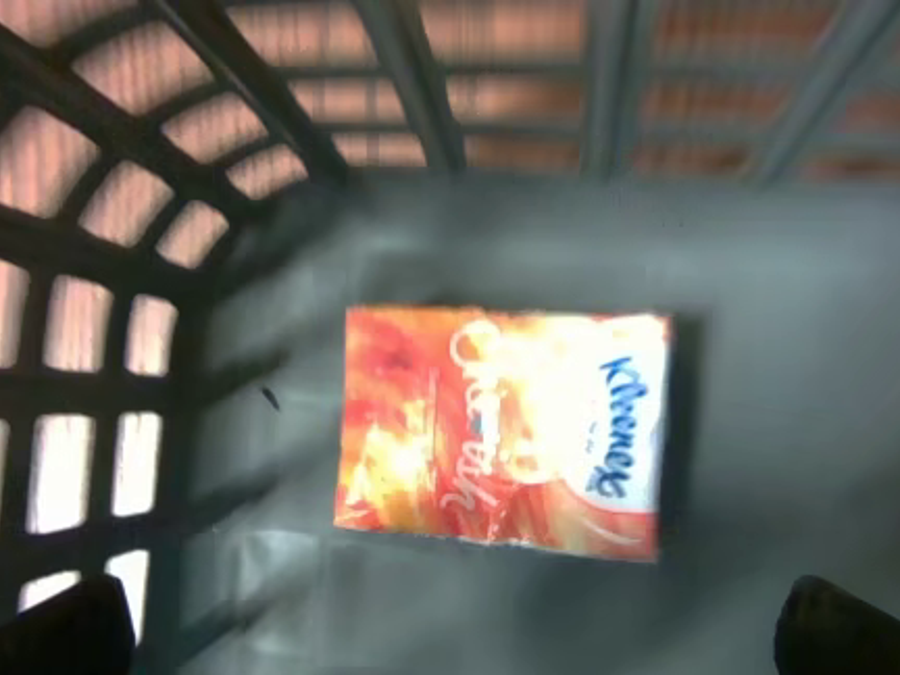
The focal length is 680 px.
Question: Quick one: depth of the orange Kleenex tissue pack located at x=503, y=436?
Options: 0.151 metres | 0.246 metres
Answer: 0.151 metres

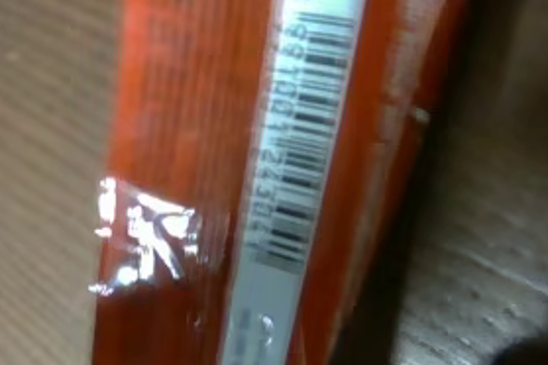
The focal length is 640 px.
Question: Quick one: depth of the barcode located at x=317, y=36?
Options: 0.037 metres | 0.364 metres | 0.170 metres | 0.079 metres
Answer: 0.079 metres

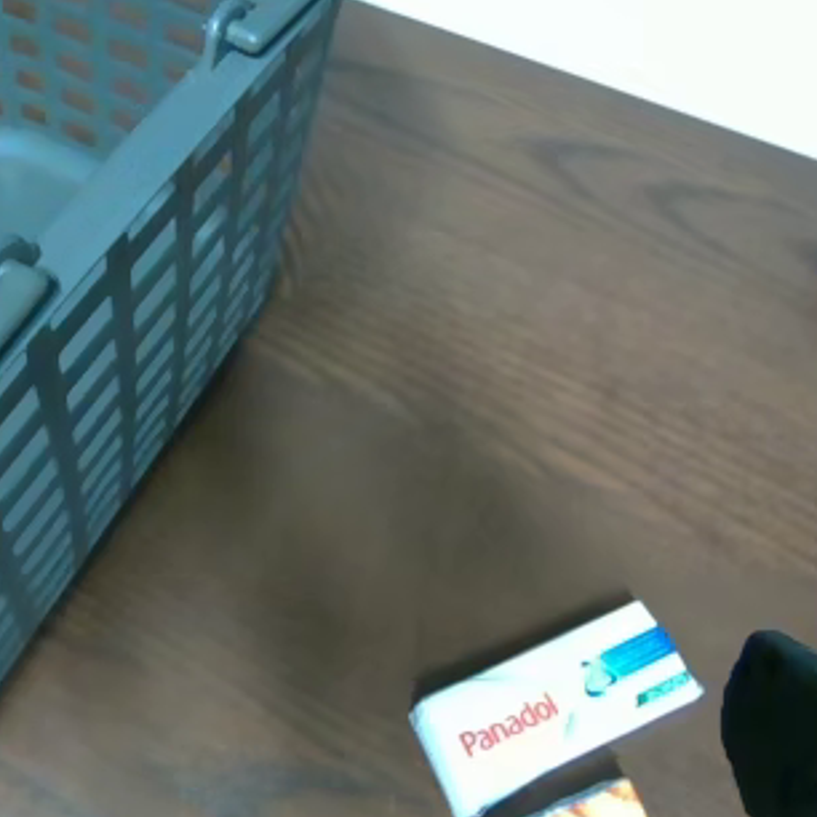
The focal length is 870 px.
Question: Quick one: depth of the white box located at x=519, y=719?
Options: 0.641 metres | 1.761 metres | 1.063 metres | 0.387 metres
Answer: 0.387 metres

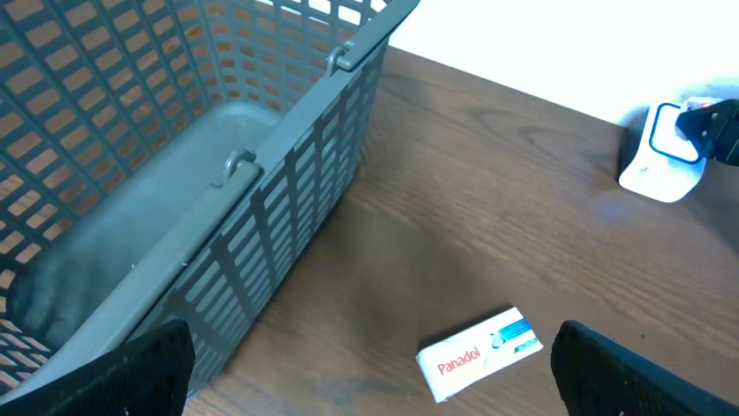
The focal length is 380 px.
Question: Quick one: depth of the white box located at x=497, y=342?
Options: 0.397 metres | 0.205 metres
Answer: 0.397 metres

